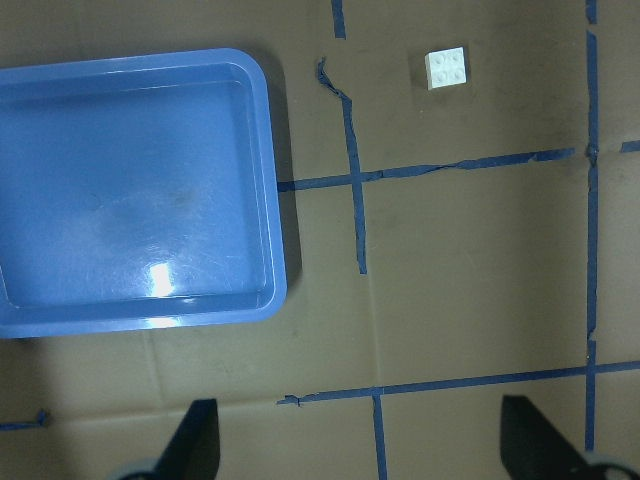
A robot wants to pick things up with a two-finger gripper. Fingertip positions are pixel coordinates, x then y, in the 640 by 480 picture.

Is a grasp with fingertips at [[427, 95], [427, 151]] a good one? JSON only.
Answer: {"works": false, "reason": "misses"}

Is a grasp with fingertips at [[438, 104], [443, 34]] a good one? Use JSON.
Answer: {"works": true}

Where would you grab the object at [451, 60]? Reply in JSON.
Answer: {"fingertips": [[414, 75], [470, 65]]}

